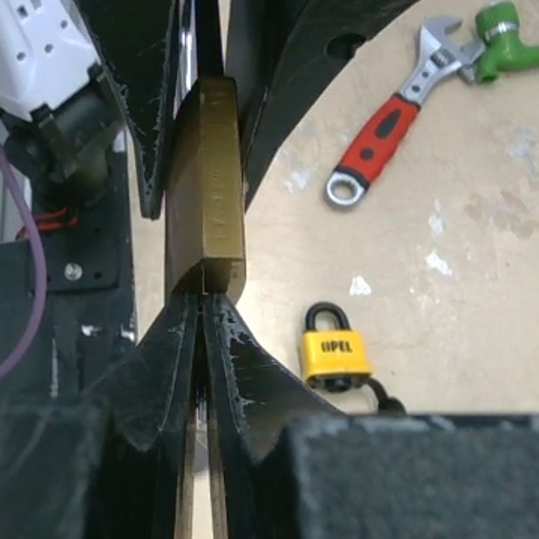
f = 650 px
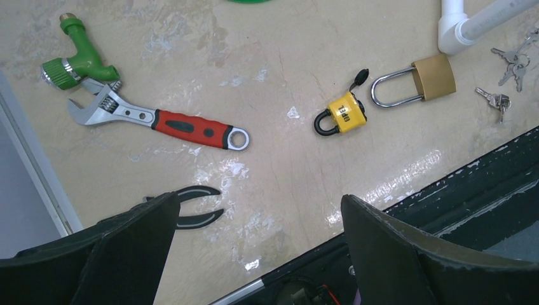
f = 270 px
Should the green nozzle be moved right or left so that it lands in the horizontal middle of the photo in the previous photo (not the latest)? left
